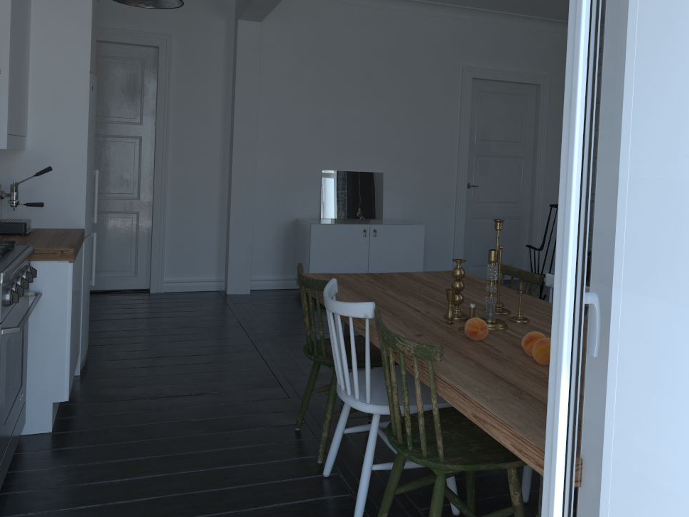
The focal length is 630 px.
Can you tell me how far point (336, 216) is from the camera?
21.5 ft

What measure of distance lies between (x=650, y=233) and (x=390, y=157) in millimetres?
10654

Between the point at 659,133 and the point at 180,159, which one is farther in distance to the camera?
the point at 659,133

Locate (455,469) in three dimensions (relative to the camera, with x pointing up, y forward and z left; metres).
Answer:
(-0.63, 1.99, -0.34)

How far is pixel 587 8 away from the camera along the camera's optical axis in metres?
1.10

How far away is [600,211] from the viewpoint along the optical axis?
14.9m

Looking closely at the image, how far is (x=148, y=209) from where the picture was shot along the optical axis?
6.02 meters

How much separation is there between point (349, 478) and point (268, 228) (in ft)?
12.7

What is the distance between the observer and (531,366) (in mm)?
2076

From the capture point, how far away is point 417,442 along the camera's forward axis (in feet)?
6.99

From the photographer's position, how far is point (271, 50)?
610cm

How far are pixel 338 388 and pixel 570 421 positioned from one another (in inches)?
217

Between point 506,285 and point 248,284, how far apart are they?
299cm

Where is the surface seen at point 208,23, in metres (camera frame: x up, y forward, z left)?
(2.28, 5.86, 1.32)

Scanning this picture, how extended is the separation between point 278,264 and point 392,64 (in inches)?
96.4

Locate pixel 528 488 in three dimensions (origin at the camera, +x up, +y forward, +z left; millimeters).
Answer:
(-923, 2662, -743)

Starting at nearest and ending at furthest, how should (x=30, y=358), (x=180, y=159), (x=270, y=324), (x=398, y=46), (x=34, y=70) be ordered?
(x=30, y=358) → (x=34, y=70) → (x=270, y=324) → (x=180, y=159) → (x=398, y=46)

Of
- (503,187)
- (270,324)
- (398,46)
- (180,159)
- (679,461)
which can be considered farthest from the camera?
(679,461)

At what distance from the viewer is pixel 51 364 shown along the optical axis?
3.05m

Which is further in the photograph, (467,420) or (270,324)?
(270,324)

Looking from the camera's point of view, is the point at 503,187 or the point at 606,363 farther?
the point at 606,363

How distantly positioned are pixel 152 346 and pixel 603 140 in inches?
523

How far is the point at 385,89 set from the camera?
6.56 m
